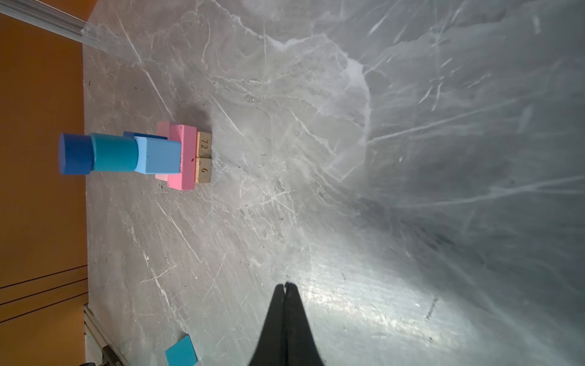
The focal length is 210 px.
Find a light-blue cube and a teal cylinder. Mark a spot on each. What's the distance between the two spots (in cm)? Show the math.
Light-blue cube: at (159, 153), depth ≈ 18.5 cm
Teal cylinder: at (114, 149), depth ≈ 17.1 cm
Gap across the image ≈ 2.9 cm
Depth gap = 18.5 − 17.1 = 1.4 cm
Straight-line distance = √(gap across the image² + depth gap²) = √(2.9² + 1.4²) = 3.2 cm
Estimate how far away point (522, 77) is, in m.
0.089
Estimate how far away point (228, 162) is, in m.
0.204
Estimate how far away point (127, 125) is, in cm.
36.6
